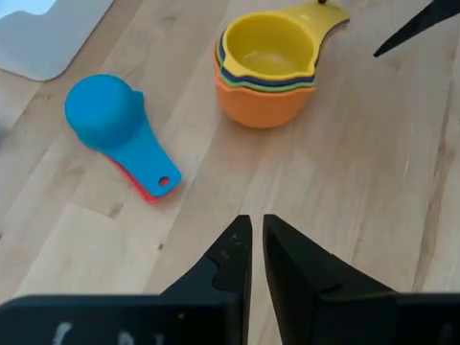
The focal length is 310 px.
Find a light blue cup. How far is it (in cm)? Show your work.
Position in the image: (106, 119)
Edge pixels: (73, 87), (174, 165)
Apparent size = sqrt((174 - 73)^2 + (165 - 87)^2) = 128 px
Real size: about 10.9 cm
Depth = focal length * real size / apparent size = 310 * 10.9 / 128 = 26.4 cm
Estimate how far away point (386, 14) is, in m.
0.321
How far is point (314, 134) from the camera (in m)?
0.275
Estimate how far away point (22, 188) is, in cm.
27.1
